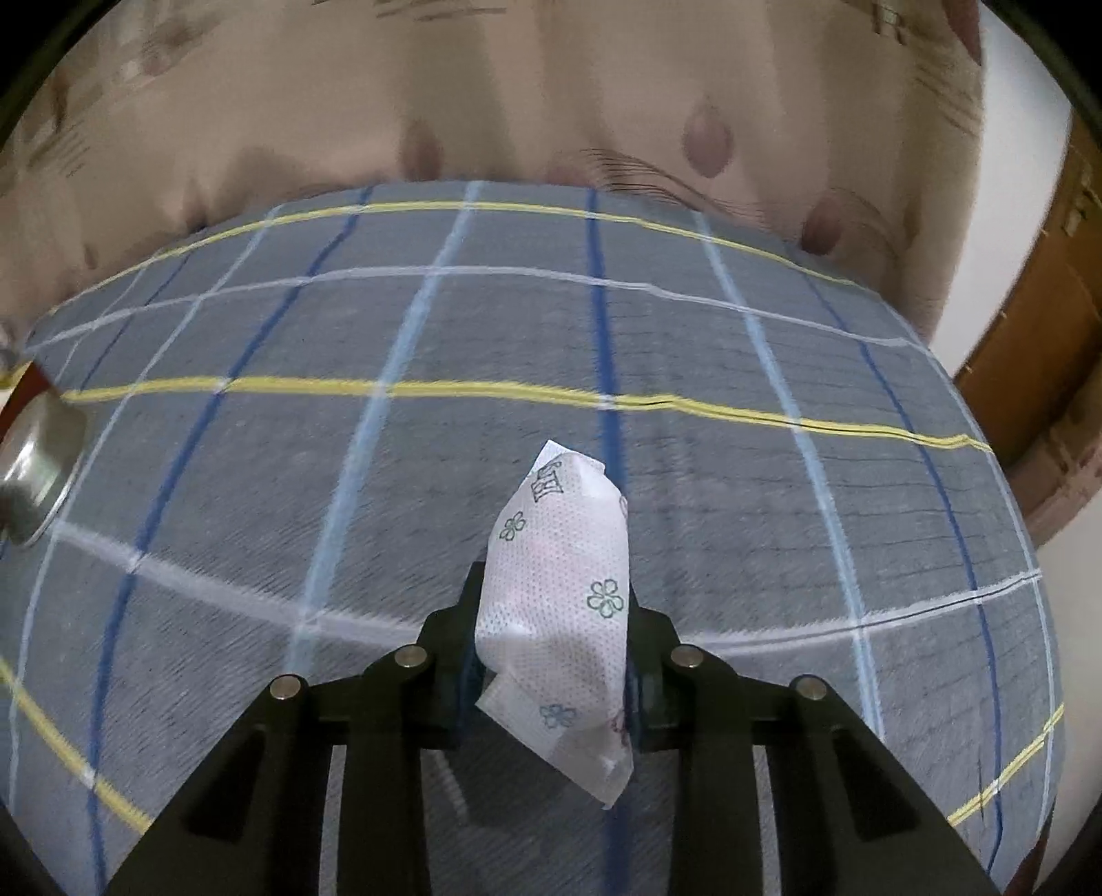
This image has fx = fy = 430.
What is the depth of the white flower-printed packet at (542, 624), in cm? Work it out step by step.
True size: about 3.2 cm
Edge pixels: (475, 626), (628, 623)
Apparent size = sqrt((628 - 475)^2 + (626 - 623)^2) = 153 px
Distance = focal length * true size / apparent size = 430 * 3.2 / 153 = 9.0 cm
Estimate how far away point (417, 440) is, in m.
0.171
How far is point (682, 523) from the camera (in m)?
0.157
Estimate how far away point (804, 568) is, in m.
0.147
